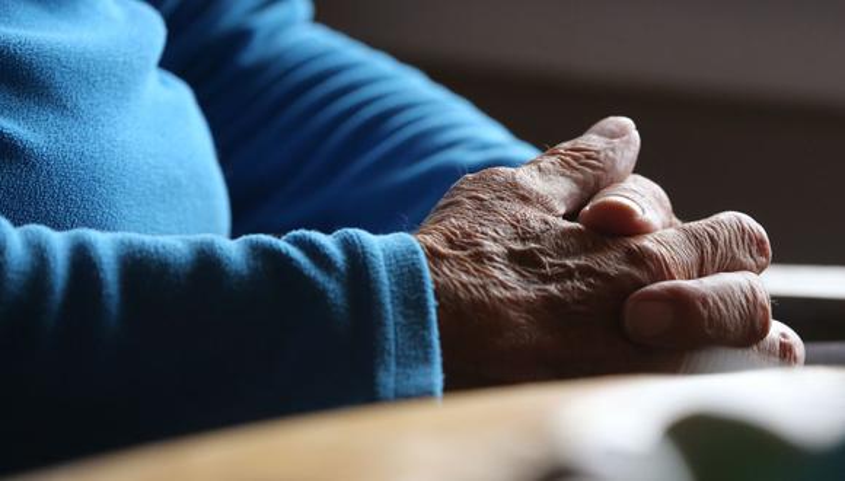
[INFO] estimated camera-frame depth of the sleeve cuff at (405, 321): 23.3 in
